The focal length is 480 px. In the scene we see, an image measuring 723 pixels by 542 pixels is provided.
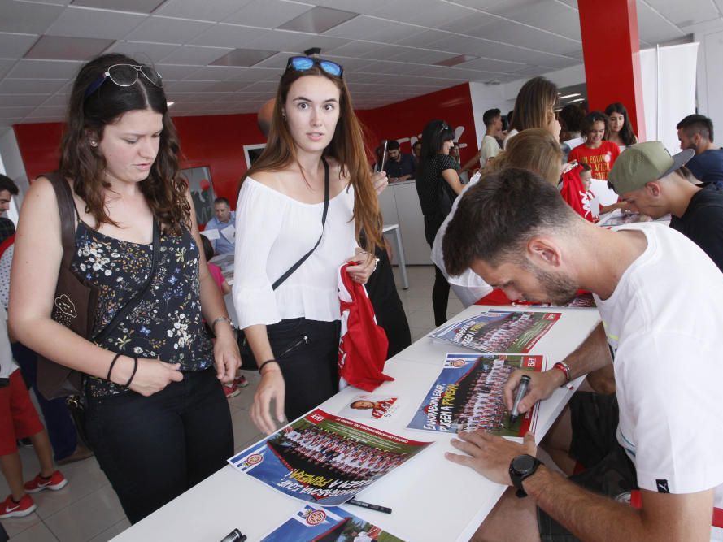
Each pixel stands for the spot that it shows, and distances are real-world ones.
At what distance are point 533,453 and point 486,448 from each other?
97mm

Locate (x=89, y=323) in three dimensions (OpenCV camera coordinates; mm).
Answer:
(-578, 111, 1038)

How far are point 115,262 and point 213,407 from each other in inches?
17.4

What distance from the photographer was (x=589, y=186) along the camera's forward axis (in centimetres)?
350

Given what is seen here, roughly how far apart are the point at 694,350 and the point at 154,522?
3.27ft

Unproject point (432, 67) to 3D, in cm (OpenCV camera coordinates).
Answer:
(128, -369, 865)

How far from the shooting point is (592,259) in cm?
88

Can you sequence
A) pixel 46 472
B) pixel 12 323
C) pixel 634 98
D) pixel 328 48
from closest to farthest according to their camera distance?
pixel 12 323 → pixel 46 472 → pixel 634 98 → pixel 328 48

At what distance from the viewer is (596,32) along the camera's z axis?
511 centimetres

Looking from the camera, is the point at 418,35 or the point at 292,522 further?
the point at 418,35

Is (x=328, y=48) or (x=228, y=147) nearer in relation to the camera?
(x=328, y=48)

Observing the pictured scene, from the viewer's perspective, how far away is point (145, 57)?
116 centimetres

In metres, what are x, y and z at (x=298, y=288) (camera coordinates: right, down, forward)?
(-0.18, 0.05, 1.35)

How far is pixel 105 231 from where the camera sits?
3.53 ft

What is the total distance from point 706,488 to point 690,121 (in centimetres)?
435

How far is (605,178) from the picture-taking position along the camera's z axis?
4090 mm

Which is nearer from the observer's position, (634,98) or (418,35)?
(634,98)

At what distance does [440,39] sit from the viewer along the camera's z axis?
6.79 m

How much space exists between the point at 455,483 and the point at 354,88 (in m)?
9.22

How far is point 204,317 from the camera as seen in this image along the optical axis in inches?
53.7

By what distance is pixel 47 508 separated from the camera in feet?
7.98

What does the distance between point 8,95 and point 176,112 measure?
3028 millimetres

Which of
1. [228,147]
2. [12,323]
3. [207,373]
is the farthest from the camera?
[228,147]
